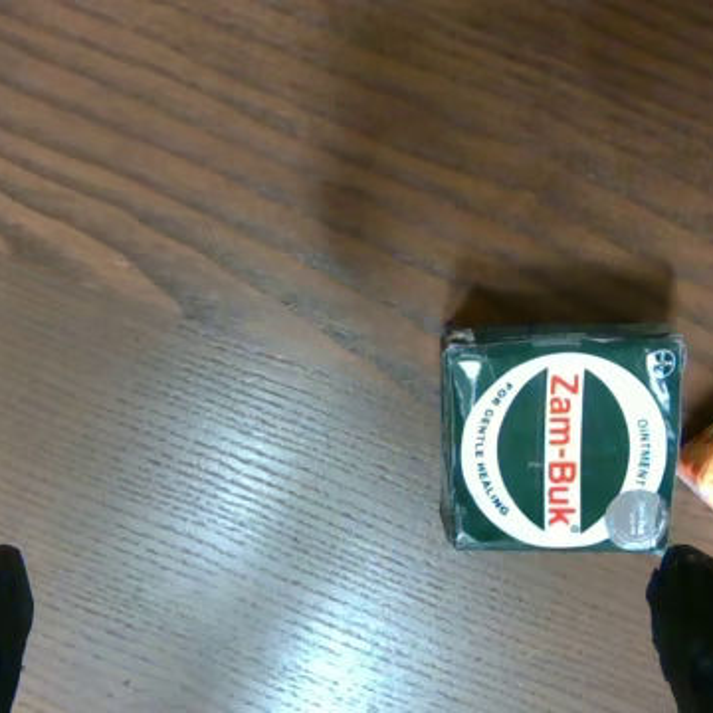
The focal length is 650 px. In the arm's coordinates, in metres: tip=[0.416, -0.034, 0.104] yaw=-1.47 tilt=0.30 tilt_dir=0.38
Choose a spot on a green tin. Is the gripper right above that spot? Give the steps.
Green tin: at (563, 462)
Going straight down, the gripper lands at: (361, 406)
Gap right in the picture ≈ 0.057 m
Gap up in the picture ≈ -0.008 m
Picture right, in the arm's axes = (cos(yaw), sin(yaw)) = (cos(-1.47), sin(-1.47)) = (0.101, -0.995)
Picture up, in the arm's axes = (-sin(yaw), cos(yaw)) = (0.995, 0.101)
Move = gap right · picture right + gap up · picture up = 0.057 · (0.101, -0.995) + (-0.008) · (0.995, 0.101) = (-0.002, -0.058) m
New position = tip + move = (0.416, -0.034) + (-0.002, -0.058) = (0.414, -0.092) m
Length of the move = √((-0.002)² + (-0.058)²) = 0.058 m
Lined up (within 0.02 m)? 0.058 ≥ 0.02, so no
